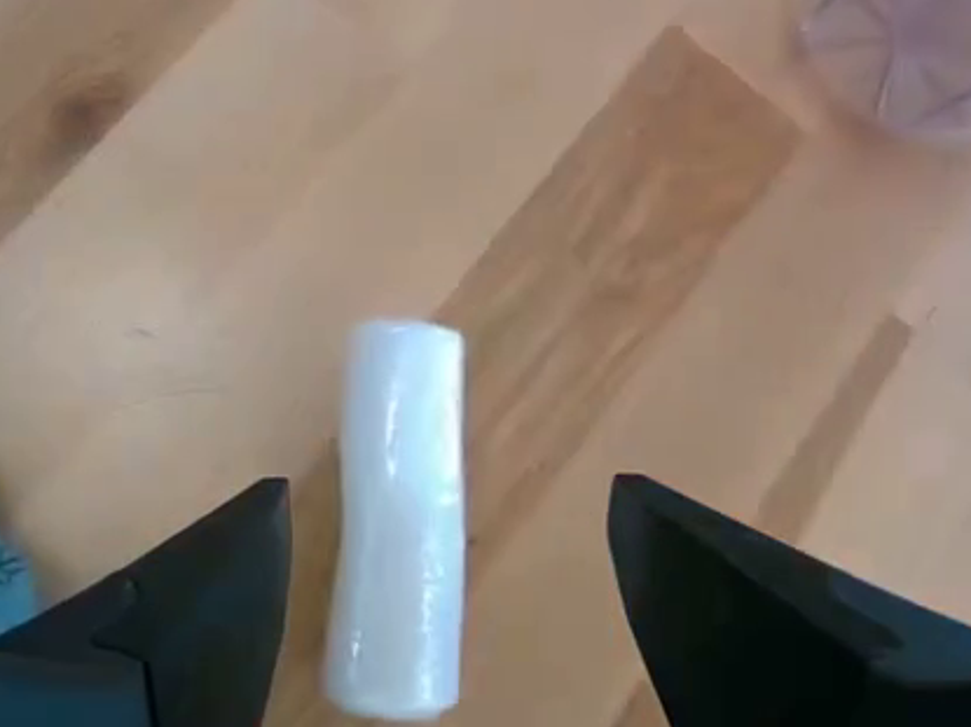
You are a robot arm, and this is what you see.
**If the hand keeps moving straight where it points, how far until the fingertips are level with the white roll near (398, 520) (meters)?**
approximately 0.046 metres

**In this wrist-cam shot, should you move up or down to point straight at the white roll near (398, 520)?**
down

